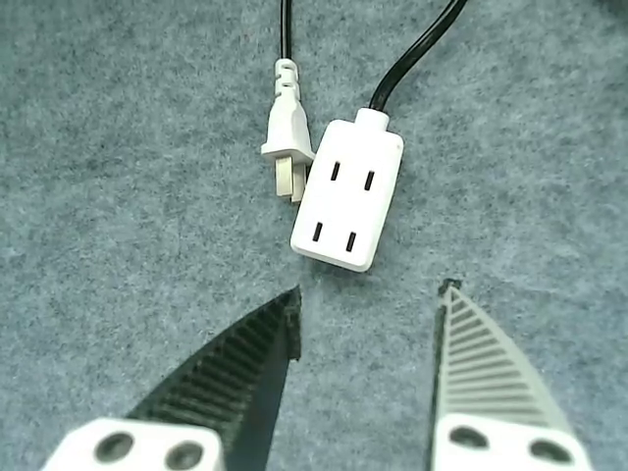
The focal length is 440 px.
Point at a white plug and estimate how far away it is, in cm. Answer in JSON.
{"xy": [351, 181], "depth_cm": 15.0}
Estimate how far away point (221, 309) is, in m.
0.182
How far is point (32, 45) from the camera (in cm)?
19.5
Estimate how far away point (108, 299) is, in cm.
19.1
